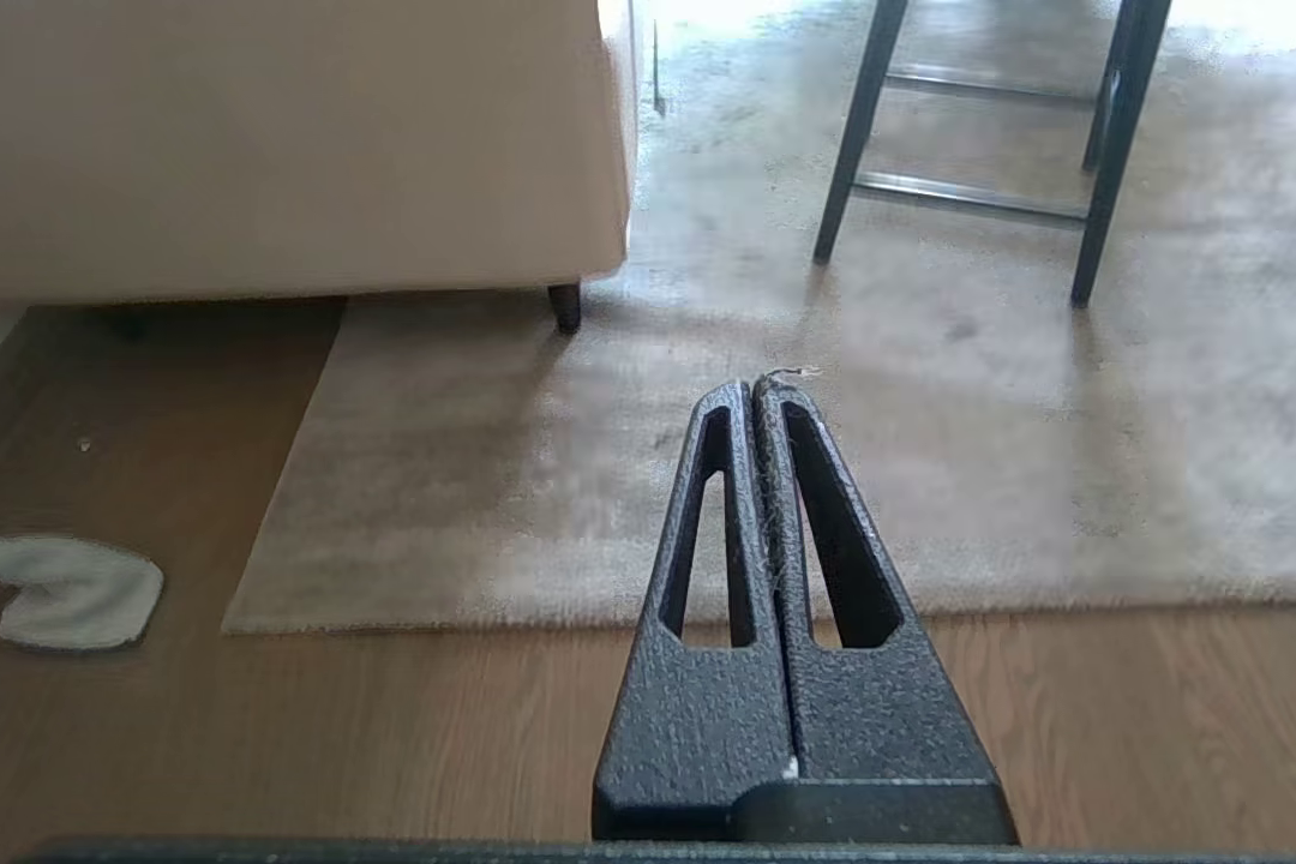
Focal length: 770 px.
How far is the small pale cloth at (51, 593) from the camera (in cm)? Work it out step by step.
Physical size: about 12.1 cm
Endpoints: (43, 648), (61, 535)
Apparent size = sqrt((61 - 43)^2 + (648 - 535)^2) = 114 px
Distance = focal length * physical size / apparent size = 770 * 12.1 / 114 = 81.7 cm
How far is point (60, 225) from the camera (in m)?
0.874
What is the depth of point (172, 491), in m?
0.955
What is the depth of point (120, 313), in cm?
112.9
